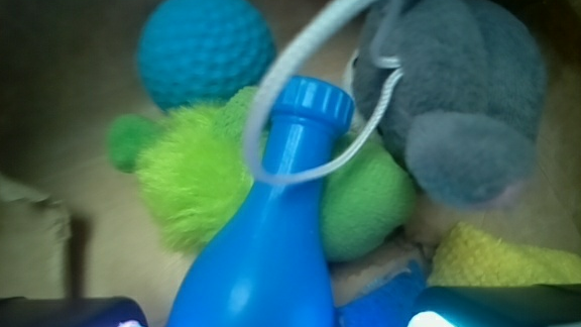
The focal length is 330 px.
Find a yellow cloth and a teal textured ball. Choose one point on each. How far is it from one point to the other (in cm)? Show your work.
Yellow cloth: pixel (499, 260), depth ≈ 7.8 cm
Teal textured ball: pixel (204, 47), depth ≈ 8.3 cm
Difference across the image ≈ 9.0 cm
Depth difference = 8.3 - 7.8 = 0.5 cm
Straight-line distance = √(difference across the image² + depth difference²) = √(9.0² + 0.5²) = 9.0 cm
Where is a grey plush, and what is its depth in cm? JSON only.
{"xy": [464, 78], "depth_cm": 6.1}
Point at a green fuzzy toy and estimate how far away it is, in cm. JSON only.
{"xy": [197, 173], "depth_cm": 7.4}
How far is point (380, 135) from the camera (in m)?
0.068
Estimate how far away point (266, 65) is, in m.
0.093
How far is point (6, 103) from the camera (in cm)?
10.8
